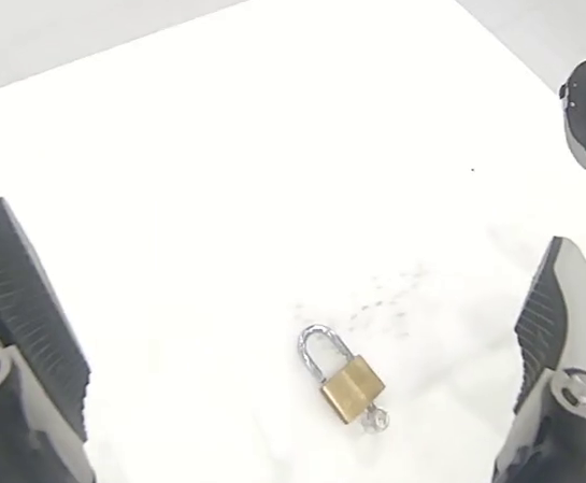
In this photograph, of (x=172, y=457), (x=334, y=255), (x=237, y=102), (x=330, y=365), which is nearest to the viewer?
(x=172, y=457)

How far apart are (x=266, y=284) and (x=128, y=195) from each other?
0.135 metres

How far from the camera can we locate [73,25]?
135.4 centimetres

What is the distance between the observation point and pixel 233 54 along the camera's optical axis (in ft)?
1.755

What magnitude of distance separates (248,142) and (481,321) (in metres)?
0.278

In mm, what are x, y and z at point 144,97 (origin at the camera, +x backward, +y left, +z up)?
(-472, 138, 134)

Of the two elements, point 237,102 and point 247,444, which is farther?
point 237,102

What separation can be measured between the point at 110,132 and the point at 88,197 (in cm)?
6.7

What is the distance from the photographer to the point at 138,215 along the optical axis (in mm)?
417

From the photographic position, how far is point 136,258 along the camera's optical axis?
0.401m

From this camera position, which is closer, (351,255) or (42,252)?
(42,252)

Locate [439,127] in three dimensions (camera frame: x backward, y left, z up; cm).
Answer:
(-59.4, -17.1, 13.3)

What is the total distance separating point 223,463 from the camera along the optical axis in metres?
0.358

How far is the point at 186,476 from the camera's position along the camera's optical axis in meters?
0.347

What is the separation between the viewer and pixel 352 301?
17.62 inches

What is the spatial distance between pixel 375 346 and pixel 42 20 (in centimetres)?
133.9

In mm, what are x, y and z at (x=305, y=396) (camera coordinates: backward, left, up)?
(-398, -10, -118)

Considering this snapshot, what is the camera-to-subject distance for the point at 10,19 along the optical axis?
4.262 ft

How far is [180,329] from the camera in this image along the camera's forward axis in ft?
1.273

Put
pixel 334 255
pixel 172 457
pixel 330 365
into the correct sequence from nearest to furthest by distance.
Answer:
pixel 172 457
pixel 330 365
pixel 334 255

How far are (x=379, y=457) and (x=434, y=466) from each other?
5.0cm

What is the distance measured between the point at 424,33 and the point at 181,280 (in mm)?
484

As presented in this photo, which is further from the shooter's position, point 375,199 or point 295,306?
point 375,199
